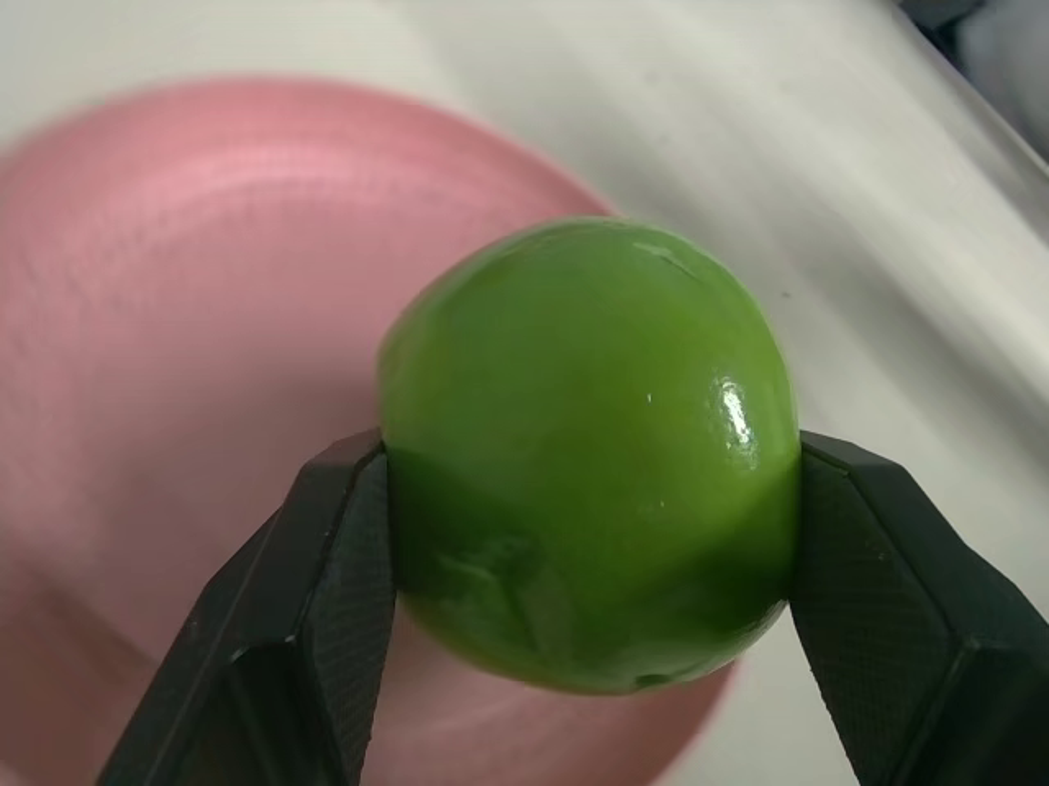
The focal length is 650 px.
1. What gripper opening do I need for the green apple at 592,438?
56 mm
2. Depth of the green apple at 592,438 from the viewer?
79 mm
